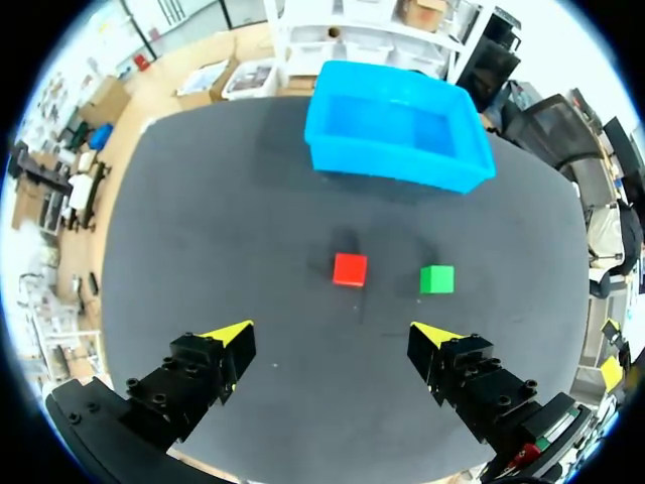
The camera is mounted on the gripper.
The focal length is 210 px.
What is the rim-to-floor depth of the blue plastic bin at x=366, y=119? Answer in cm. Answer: 7.0
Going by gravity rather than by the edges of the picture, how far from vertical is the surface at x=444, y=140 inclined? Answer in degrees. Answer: 86
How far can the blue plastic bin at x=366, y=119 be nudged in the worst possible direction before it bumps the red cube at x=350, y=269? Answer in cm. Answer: 10.0
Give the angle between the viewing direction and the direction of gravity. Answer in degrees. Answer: 11
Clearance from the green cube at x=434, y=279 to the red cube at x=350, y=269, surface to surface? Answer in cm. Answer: 7.0
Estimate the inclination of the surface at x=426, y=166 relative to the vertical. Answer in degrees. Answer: 7
